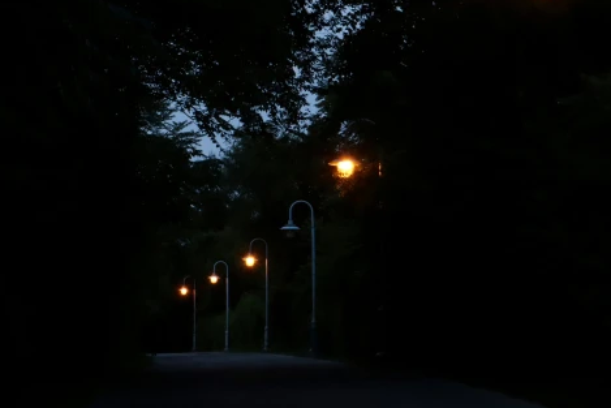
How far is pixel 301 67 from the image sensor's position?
23227 millimetres

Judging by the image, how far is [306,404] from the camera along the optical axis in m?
16.6

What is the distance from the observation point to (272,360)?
39773mm

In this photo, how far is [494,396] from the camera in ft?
57.6

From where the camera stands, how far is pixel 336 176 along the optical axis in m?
41.2

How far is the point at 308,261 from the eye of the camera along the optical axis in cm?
6976

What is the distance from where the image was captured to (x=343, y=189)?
37073mm

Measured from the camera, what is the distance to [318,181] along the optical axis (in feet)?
193

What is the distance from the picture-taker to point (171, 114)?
35.7m
